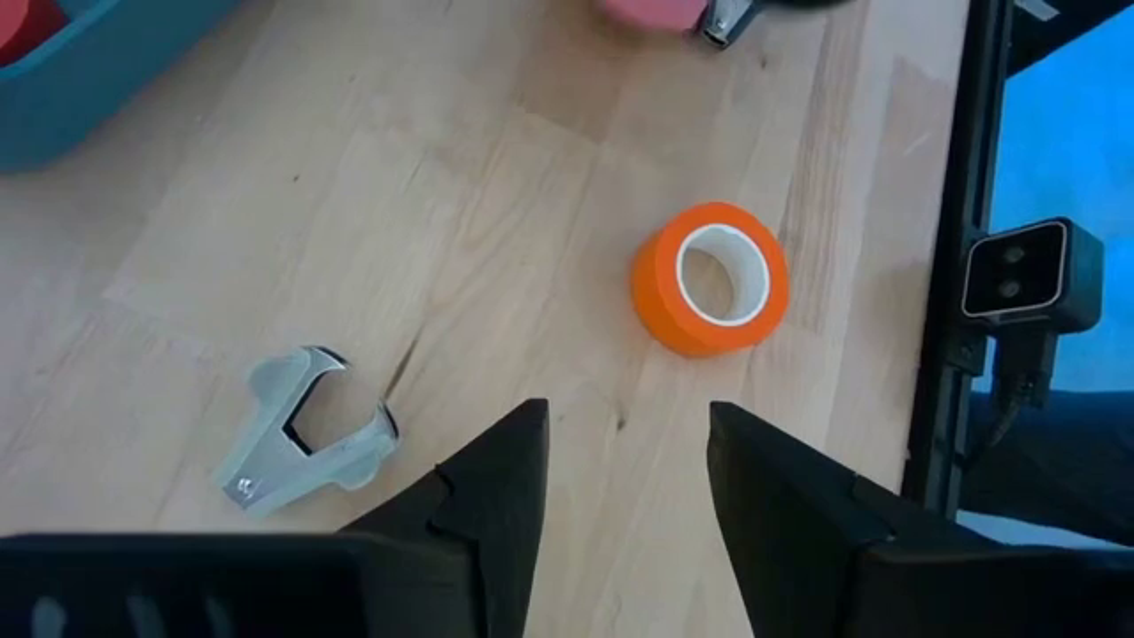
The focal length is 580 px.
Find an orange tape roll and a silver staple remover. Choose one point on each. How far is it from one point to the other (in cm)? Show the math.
Orange tape roll: at (714, 229), depth ~ 23.5 cm
Silver staple remover: at (273, 470), depth ~ 17.8 cm
Offset across the image ~ 17.4 cm
Depth offset = 23.5 - 17.8 = 5.7 cm
Distance = sqrt(offset across the image**2 + depth offset**2) = sqrt(17.4**2 + 5.7**2) = 18.3 cm
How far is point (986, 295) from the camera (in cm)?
27.1
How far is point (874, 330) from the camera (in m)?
0.28
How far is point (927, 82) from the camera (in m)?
0.33
